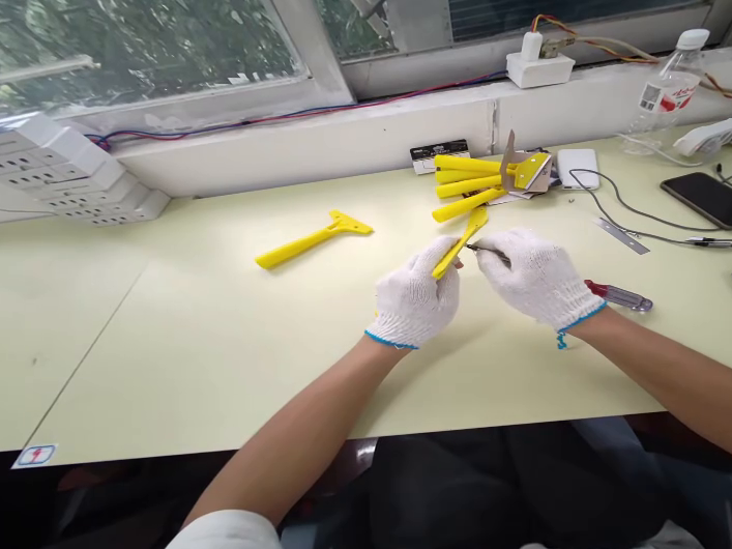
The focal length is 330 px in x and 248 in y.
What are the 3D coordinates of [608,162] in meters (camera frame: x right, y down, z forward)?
(0.432, -0.264, 0.491)

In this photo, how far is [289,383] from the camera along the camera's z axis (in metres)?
0.570

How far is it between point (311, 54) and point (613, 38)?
1.640ft

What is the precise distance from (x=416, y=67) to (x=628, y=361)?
68.8 centimetres

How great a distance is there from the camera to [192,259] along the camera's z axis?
664 millimetres

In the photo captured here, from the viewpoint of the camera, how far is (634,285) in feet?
1.181

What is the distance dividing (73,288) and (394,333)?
1.930ft

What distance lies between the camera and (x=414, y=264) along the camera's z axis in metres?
0.328

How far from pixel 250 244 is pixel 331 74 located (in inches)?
16.47

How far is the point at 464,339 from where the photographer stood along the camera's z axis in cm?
38.6

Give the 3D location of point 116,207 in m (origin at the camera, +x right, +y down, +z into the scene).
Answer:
(-0.469, -0.179, 0.755)

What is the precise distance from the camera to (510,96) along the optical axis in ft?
1.615

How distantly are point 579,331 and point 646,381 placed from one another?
0.082 m

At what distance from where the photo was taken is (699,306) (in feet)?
1.051

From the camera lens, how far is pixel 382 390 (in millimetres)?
389

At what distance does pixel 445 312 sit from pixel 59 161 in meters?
0.711

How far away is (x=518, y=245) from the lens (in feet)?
0.944

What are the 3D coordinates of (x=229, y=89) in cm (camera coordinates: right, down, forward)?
(-23.3, -43.7, 61.8)
